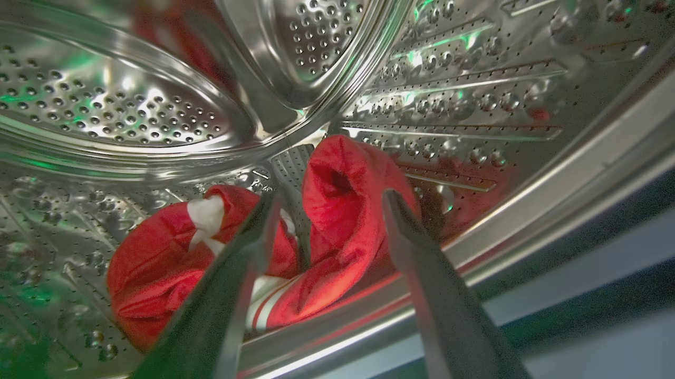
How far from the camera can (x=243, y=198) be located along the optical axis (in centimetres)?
27.5

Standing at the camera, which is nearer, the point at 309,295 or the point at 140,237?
the point at 309,295

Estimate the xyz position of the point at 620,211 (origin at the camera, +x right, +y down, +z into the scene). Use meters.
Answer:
(0.111, 0.011, 0.095)

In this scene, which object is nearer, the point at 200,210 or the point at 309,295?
the point at 309,295

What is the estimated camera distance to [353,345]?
0.158 meters

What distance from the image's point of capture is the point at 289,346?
16.9cm

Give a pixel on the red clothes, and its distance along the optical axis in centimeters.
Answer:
(147, 263), 22.4 centimeters

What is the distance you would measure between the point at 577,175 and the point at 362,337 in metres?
0.143

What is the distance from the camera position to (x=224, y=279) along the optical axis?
0.070 metres

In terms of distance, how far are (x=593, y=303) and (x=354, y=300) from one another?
0.121m

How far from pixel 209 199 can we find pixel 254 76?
161 mm

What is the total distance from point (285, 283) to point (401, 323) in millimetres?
94

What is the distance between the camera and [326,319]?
0.570 ft

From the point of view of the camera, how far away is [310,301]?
0.179 meters

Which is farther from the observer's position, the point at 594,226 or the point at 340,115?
the point at 340,115

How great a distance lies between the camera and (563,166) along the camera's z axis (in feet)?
0.392

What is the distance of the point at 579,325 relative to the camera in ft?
0.328

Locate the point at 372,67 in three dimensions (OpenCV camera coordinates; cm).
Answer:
(4.9, -15.1, 34.2)

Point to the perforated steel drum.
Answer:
[132, 110]
